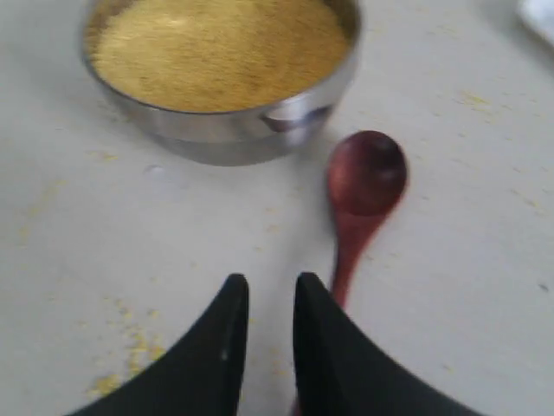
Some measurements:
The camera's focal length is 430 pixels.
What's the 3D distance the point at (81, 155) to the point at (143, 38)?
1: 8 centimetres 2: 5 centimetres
1

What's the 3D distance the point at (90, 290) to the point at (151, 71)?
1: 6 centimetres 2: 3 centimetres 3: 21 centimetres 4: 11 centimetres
4

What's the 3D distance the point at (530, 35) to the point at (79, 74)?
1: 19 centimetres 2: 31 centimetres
2

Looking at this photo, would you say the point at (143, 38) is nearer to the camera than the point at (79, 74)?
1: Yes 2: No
1

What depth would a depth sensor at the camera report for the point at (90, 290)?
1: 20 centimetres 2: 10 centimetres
1

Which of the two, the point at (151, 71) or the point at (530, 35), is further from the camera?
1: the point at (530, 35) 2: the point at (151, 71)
1

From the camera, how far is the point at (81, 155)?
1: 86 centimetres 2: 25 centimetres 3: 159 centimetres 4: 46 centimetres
2

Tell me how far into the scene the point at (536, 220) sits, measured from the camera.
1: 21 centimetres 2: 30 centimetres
1

